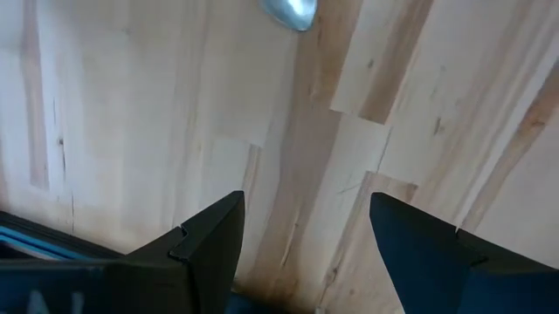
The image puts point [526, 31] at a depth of 183 millimeters.
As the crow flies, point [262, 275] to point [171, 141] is 163 millimeters.
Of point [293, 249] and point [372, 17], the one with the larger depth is point [293, 249].
